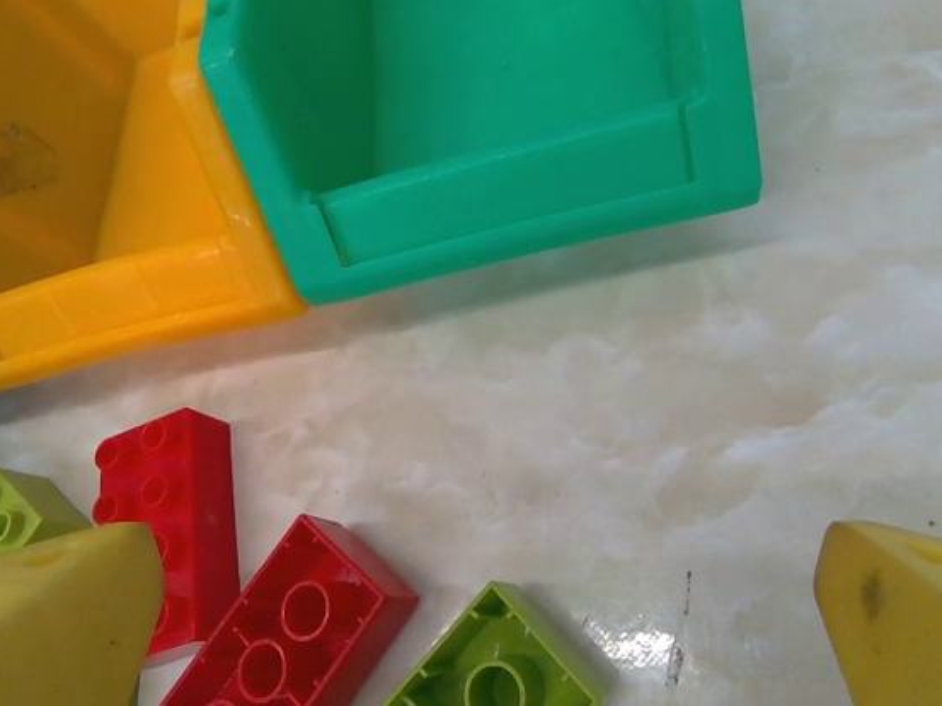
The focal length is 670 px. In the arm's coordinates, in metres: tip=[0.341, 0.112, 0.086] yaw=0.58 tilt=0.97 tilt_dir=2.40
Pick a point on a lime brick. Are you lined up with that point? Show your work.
Lime brick: pixel (493, 665)
Going straight down, the gripper lands at: (596, 593)
Gap right in the image ≈ -0.018 m
Gap up in the image ≈ -0.015 m
Image right, in the arm's axes = (cos(yaw), sin(yaw)) = (cos(0.58), sin(0.58)) = (0.836, 0.548)
Image up, in the arm's axes = (-sin(yaw), cos(yaw)) = (-0.548, 0.836)
Move = gap right × image right + gap up × image up = -0.018 × (0.836, 0.548) + (-0.015) × (-0.548, 0.836) = (-0.007, -0.022) m
New position = tip + move = (0.341, 0.112) + (-0.007, -0.022) = (0.334, 0.090) m
Length of the move = √((-0.007)² + (-0.022)²) = 0.023 m
Lined up (within 0.02 m)? 0.023 ≥ 0.02, so no
